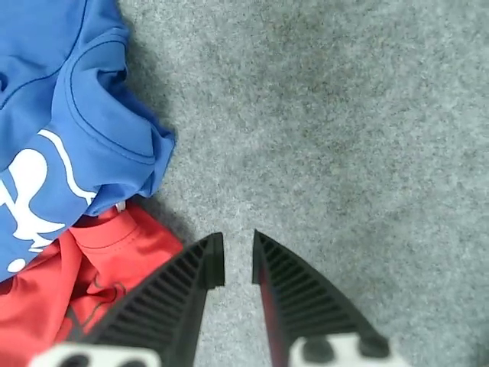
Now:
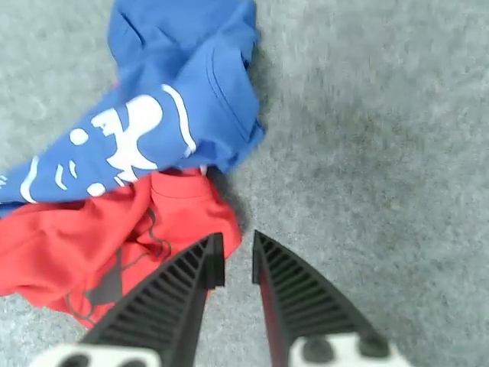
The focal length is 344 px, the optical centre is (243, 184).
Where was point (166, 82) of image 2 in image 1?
[45, 125]
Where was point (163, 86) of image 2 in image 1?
[42, 133]
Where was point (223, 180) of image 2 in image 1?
[151, 201]
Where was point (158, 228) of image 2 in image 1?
[99, 278]
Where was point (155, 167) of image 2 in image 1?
[64, 225]
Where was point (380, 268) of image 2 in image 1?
[338, 238]
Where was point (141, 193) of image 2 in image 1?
[67, 248]
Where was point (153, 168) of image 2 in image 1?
[62, 227]
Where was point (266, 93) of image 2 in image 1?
[162, 92]
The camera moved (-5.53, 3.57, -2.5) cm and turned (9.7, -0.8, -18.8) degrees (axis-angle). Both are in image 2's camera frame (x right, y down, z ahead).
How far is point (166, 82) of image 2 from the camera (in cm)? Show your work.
Match in image 1: (45, 125)
Lens distortion: small
Corrected for the turn = (45, 125) rotated by (-9.7, 0.8, 18.8) degrees = (76, 126)
Parallax in x = 76 - 166 = -90 px
Pixels from centre = 76 - 243 = -167 px
Depth = (focal length * move right - pixels from centre * move ahead) / parallax = (344 * (-5.53) - (-167) * (-2.5)) / (-90) = (-1902.32 - 417.5) / (-90) = -2319.82 / (-90) = 25.8 cm
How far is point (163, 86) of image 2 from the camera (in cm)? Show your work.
Match in image 1: (42, 133)
Lens distortion: small
Corrected for the turn = (42, 133) rotated by (-9.7, 0.8, 18.8) degrees = (70, 132)
Parallax in x = 70 - 163 = -93 px
Pixels from centre = 70 - 243 = -173 px
Depth = (focal length * move right - pixels from centre * move ahead) / parallax = (344 * (-5.53) - (-173) * (-2.5)) / (-93) = (-1902.32 - 432.5) / (-93) = -2334.82 / (-93) = 25.1 cm
